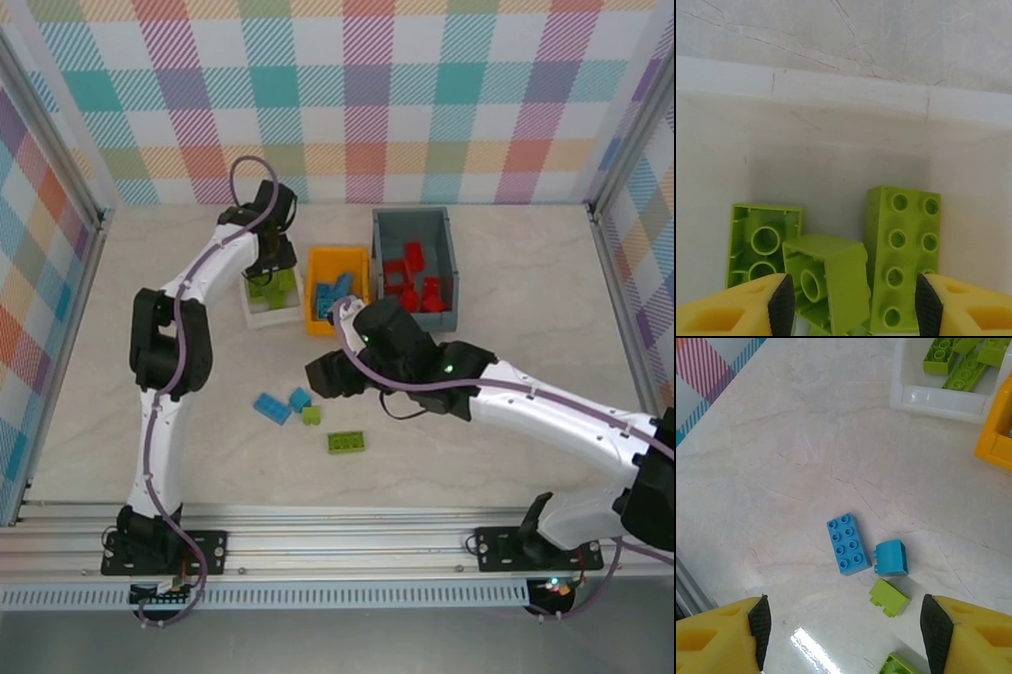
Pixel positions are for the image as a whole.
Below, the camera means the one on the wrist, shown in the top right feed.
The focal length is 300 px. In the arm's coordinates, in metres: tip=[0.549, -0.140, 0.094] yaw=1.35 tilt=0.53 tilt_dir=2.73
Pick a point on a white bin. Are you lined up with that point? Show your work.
White bin: pixel (843, 94)
Spot straight below the gripper: (848, 271)
Offset right in the image: about -0.004 m
Offset up in the image: about 0.060 m
Image right, in the arm's axes = (cos(yaw), sin(yaw)) = (cos(1.35), sin(1.35)) = (0.219, 0.976)
Image up, in the arm's axes = (-sin(yaw), cos(yaw)) = (-0.976, 0.219)
Move = offset right * image right + offset up * image up = -0.004 * (0.219, 0.976) + 0.060 * (-0.976, 0.219) = (-0.059, 0.009) m
New position = tip + move = (0.549, -0.140) + (-0.059, 0.009) = (0.490, -0.131) m
Length of the move = sqrt((-0.059)^2 + 0.009^2) = 0.060 m
Lined up (within 0.02 m)? 0.060 >= 0.02, so no
